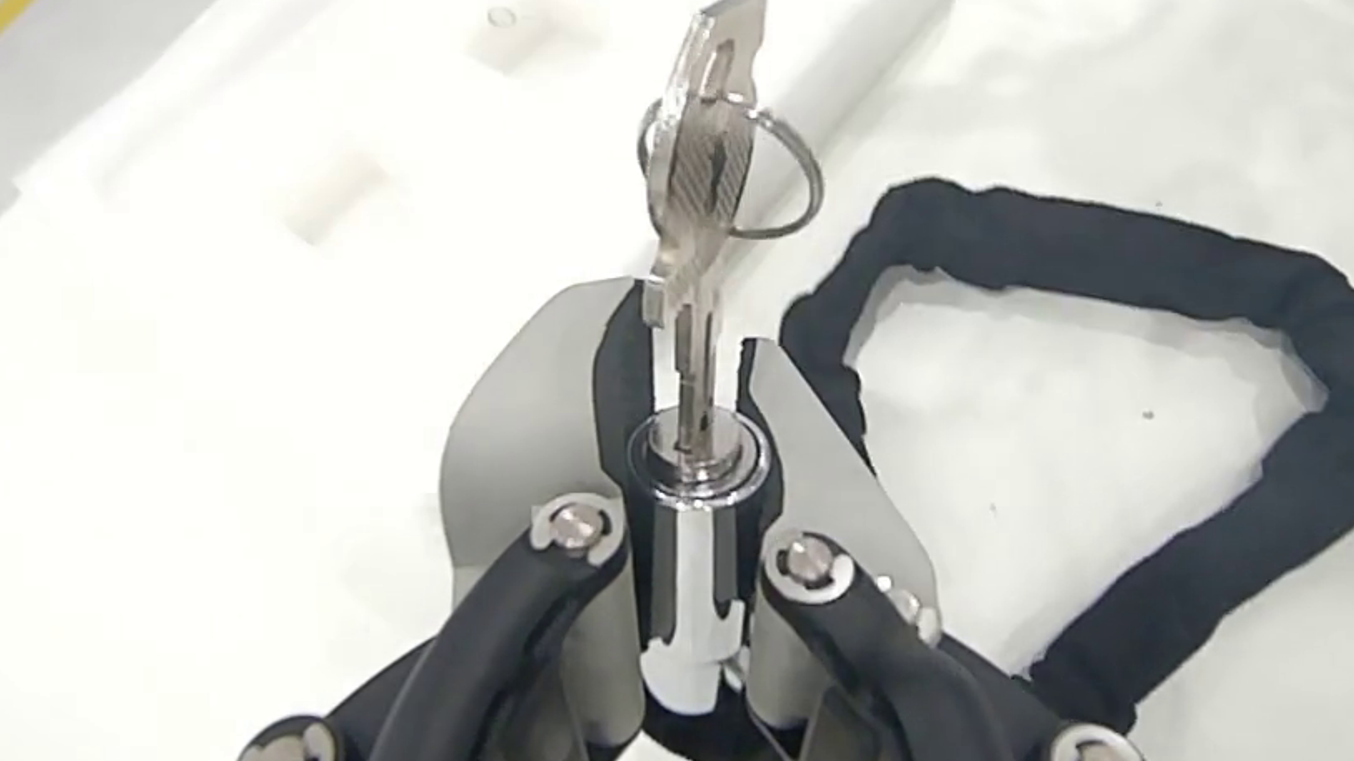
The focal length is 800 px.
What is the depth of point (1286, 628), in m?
0.202
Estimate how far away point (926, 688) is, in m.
0.073
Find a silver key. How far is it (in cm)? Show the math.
Position in the image: (701, 129)
Endpoints: (650, 218), (733, 227)
Span in the image = sqrt((733 - 650)**2 + (227 - 218)**2) = 83 px
Physical span ~ 1.0 cm
Depth = focal length * physical span / span in the image = 800 * 1.0 / 83 = 9.6 cm
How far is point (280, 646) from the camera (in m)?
0.220
